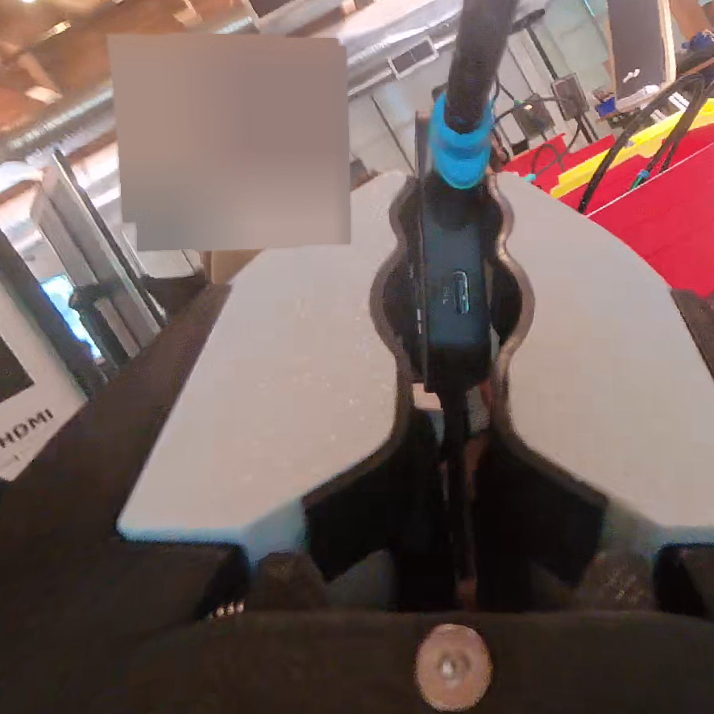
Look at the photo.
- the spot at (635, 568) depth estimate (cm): 6.3
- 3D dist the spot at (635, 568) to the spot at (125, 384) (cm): 6.1
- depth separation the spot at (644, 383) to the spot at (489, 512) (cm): 4.7
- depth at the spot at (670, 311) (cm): 8.6
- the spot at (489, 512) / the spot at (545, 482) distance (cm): 5.6
